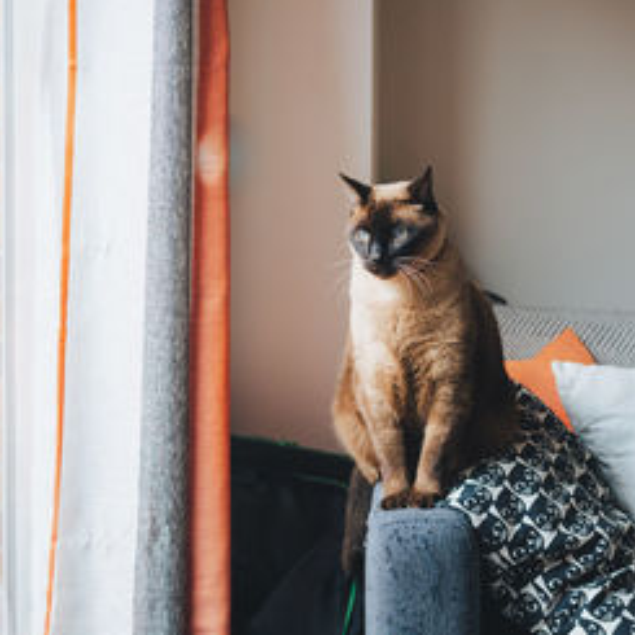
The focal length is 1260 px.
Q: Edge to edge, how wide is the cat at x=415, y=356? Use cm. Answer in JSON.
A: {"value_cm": 19.4}
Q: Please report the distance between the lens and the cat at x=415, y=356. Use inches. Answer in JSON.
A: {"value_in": 62.1}
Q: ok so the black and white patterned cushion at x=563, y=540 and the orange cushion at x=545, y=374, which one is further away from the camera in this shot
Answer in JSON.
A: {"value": "orange cushion"}
